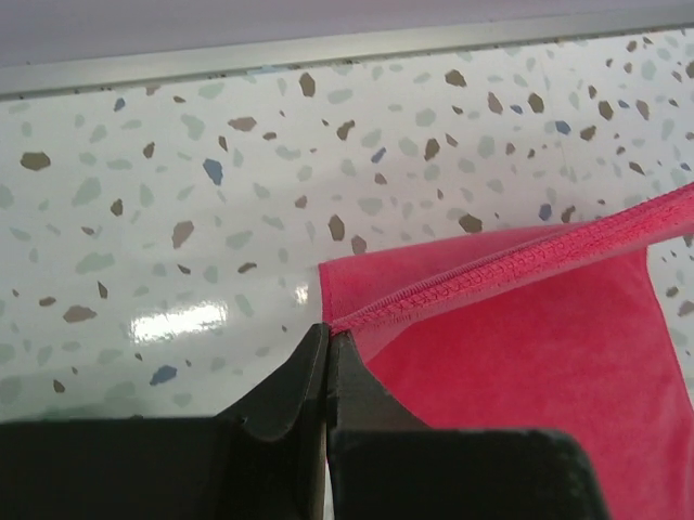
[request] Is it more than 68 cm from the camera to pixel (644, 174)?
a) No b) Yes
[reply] a
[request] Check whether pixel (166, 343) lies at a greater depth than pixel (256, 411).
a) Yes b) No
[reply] a
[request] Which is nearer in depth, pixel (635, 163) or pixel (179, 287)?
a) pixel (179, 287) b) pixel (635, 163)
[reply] a
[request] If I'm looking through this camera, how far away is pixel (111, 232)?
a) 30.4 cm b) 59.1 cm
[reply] a
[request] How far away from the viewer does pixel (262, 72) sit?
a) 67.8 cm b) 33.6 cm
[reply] b
